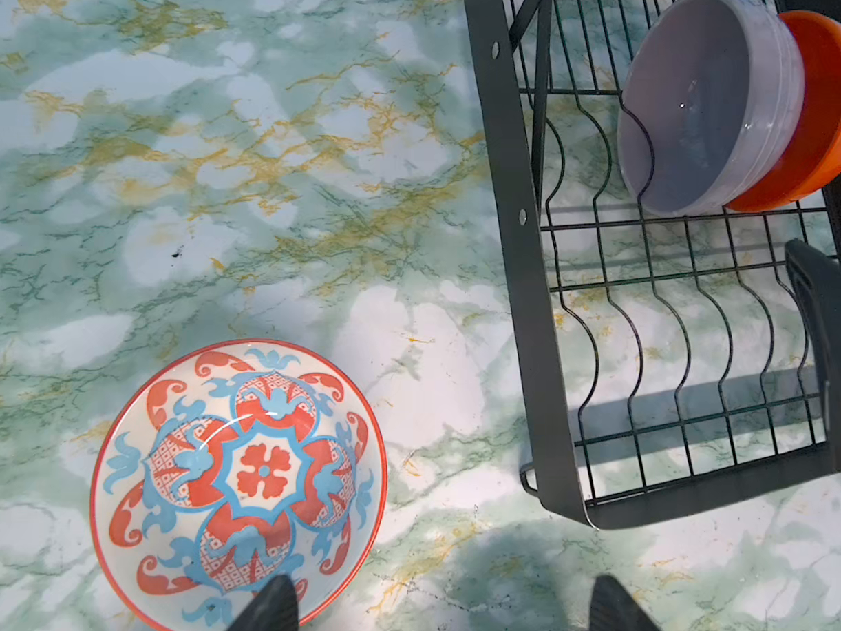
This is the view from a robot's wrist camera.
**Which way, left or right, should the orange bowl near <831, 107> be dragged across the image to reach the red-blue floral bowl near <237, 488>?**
left

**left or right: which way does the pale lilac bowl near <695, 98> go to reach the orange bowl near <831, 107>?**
right

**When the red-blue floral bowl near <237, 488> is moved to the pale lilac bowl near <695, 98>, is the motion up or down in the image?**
up

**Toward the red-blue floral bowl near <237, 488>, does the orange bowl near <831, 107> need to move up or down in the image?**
down

